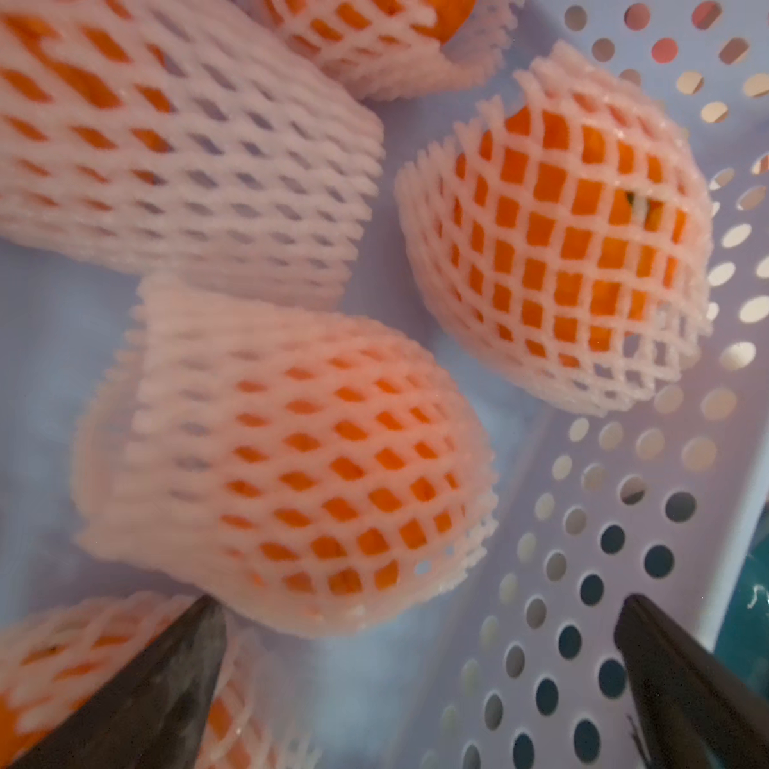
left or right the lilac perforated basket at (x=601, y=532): Right.
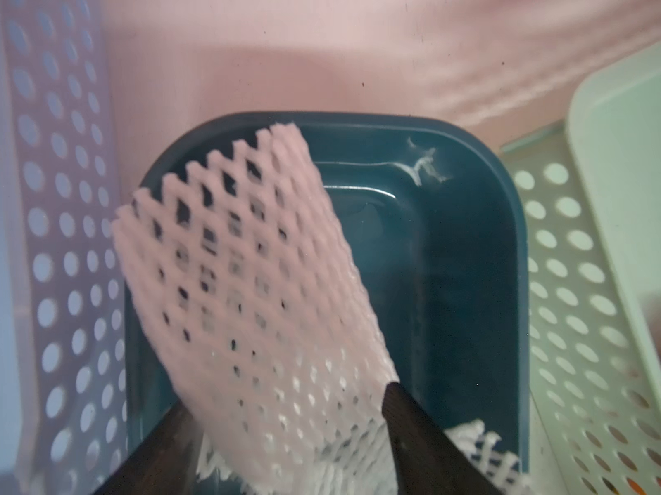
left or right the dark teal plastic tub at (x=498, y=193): Right.
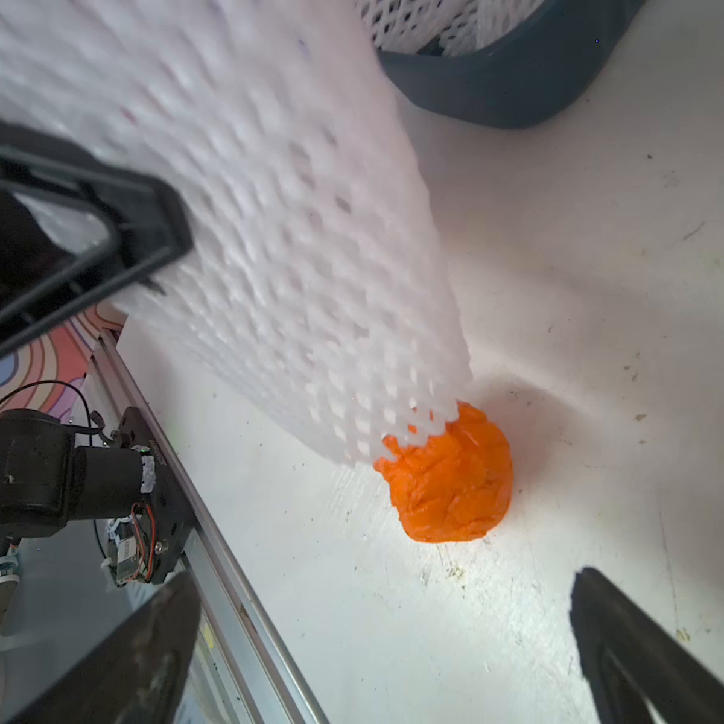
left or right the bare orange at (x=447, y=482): Right.
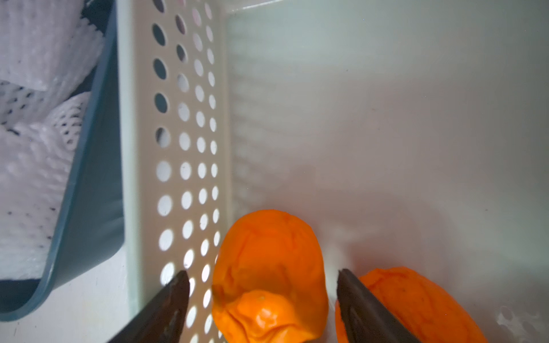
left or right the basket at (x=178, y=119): Left.
